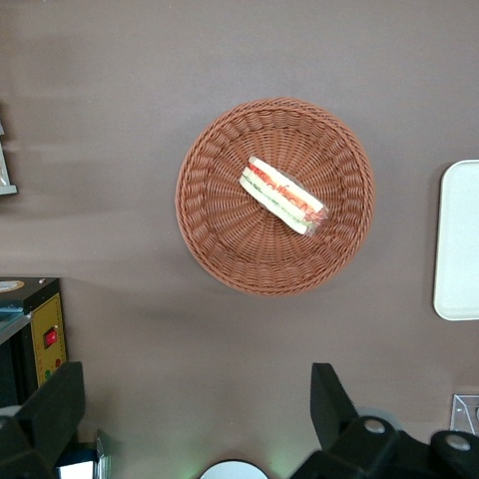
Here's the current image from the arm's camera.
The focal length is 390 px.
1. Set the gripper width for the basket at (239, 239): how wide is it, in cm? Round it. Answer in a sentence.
In reality, the basket at (239, 239) is 29cm wide.
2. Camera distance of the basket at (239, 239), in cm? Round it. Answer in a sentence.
Along the camera's viewing axis, the basket at (239, 239) is 63cm out.
